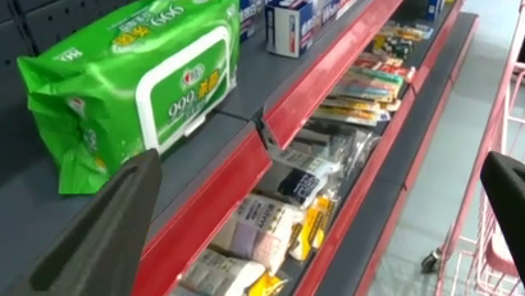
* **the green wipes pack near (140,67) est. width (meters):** 0.11
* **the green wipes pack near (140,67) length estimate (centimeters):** 19
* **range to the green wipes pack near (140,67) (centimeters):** 30
